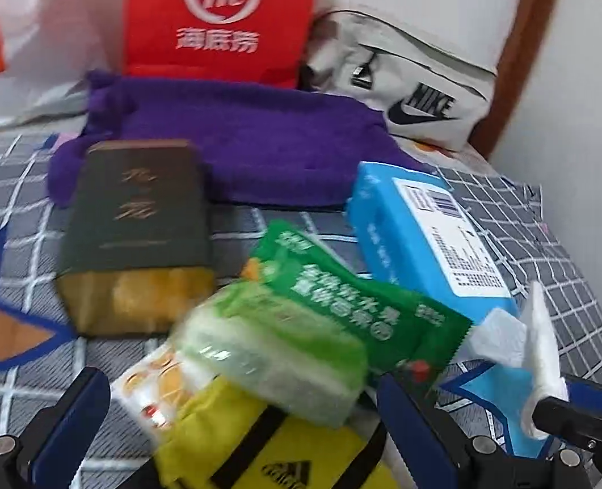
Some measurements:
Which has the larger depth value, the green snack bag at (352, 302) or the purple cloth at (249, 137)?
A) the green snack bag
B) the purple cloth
B
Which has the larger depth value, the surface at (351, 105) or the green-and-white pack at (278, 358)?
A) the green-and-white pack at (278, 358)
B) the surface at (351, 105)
B
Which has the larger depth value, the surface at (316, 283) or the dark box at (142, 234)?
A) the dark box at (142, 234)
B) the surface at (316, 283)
B
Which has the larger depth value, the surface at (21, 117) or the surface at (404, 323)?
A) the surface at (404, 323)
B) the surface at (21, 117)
B
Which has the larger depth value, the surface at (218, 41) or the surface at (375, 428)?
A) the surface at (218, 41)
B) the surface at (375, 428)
A
